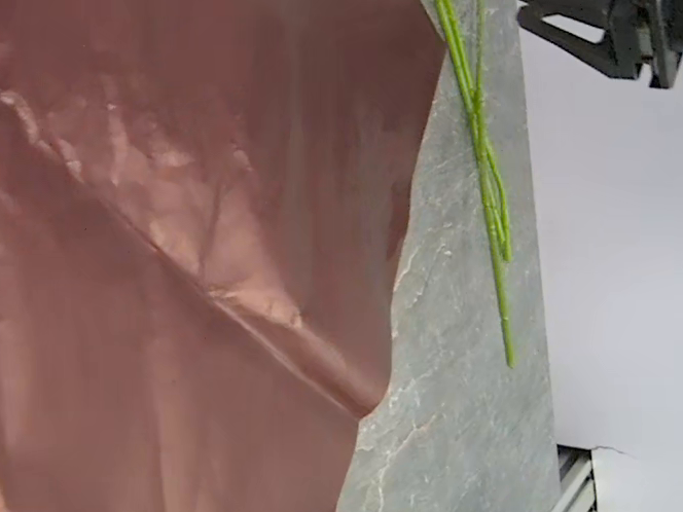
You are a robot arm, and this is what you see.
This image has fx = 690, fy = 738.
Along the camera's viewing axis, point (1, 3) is 21.4 centimeters out.
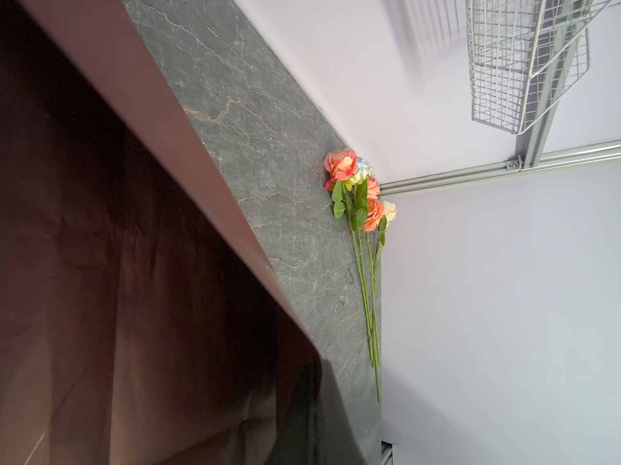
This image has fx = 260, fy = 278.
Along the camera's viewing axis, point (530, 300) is 67.3 centimeters out.
